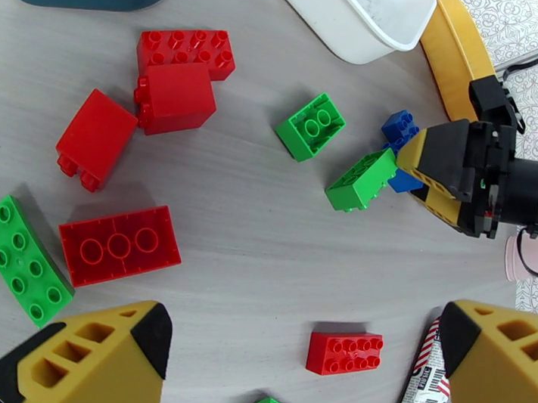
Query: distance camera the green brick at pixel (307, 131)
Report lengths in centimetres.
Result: The green brick at pixel (307, 131) has a depth from the camera of 23.9 cm.
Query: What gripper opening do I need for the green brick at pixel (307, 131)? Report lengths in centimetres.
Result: The green brick at pixel (307, 131) measures 3.2 cm across.
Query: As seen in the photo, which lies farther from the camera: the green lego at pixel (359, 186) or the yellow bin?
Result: From the camera's viewpoint, the farther of the green lego at pixel (359, 186) and the yellow bin is the yellow bin.
